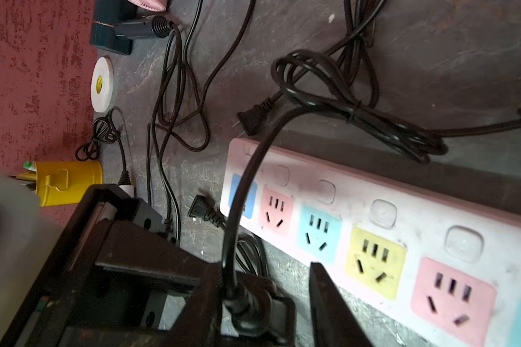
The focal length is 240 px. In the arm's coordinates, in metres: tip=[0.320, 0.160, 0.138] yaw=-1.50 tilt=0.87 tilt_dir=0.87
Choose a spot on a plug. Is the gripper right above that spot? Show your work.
Plug: at (253, 117)
Spot straight below the gripper: (355, 231)
Error right in the picture ≈ -0.110 m
Error up in the picture ≈ 0.090 m
Picture right, in the arm's axes = (cos(yaw), sin(yaw)) = (cos(-1.50), sin(-1.50)) = (0.071, -0.997)
Picture up, in the arm's axes = (-sin(yaw), cos(yaw)) = (0.997, 0.071)
Move = error right * picture right + error up * picture up = -0.110 * (0.071, -0.997) + 0.090 * (0.997, 0.071) = (0.082, 0.116) m
Target = tip + move = (0.320, 0.160) + (0.082, 0.116) = (0.402, 0.276) m
Length of the move = sqrt(0.082^2 + 0.116^2) = 0.142 m
Lined up (within 0.02 m)? 0.142 >= 0.02, so no
